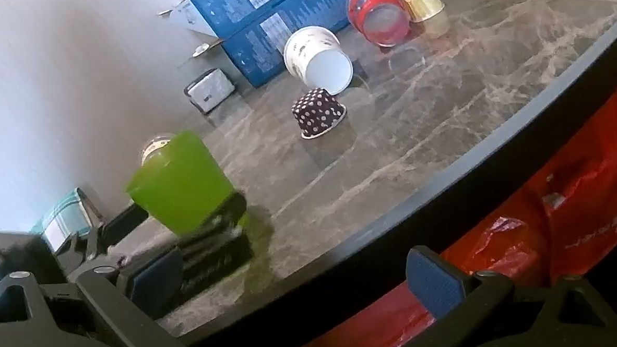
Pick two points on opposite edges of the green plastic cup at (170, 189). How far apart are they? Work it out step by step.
Real span: about 6.6 cm
Edges: (148, 213), (208, 150)
Span in pixels = sqrt((208 - 148)^2 + (213 - 150)^2) = 87 px
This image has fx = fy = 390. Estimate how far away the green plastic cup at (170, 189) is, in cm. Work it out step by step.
Depth = focal length * real span / span in pixels = 390 * 6.6 / 87 = 29.6 cm
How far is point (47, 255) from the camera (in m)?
0.150
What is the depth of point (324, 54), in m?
0.391
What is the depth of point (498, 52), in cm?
27.0
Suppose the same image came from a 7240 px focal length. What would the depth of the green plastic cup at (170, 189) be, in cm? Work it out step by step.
Depth = focal length * real span / span in pixels = 7240 * 6.6 / 87 = 549.2 cm
